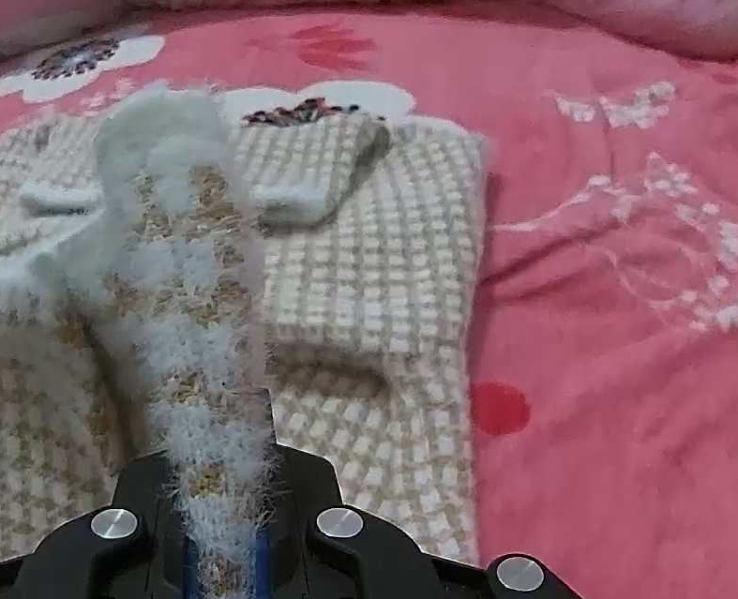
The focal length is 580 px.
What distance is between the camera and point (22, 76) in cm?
62.1

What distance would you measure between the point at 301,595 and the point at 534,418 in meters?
0.221

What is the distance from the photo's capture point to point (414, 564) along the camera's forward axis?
7.3 centimetres

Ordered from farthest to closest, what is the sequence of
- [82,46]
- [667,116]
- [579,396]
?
[82,46] > [667,116] > [579,396]

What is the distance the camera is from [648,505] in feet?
0.771

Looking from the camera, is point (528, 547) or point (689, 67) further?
point (689, 67)

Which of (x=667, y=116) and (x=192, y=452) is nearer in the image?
(x=192, y=452)

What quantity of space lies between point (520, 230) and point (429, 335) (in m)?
0.128

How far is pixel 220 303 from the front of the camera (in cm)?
8.8

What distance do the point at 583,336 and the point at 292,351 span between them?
163 mm

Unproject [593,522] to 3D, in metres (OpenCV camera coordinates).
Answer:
(0.105, 0.098, 0.231)

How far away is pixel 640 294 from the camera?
327 mm

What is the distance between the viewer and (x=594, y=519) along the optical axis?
232 millimetres

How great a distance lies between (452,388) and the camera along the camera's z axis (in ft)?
0.824

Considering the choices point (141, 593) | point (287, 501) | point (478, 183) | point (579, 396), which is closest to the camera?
point (141, 593)

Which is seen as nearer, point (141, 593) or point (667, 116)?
point (141, 593)

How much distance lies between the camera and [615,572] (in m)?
0.214

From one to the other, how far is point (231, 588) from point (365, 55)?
588 mm

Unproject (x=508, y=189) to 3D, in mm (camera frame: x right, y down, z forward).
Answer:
(100, -74, 390)

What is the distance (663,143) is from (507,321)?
0.895ft

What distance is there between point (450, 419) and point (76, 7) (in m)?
0.766

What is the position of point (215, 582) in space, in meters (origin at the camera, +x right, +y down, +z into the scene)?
(-0.021, 0.043, 0.077)

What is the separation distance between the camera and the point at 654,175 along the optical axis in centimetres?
41.5
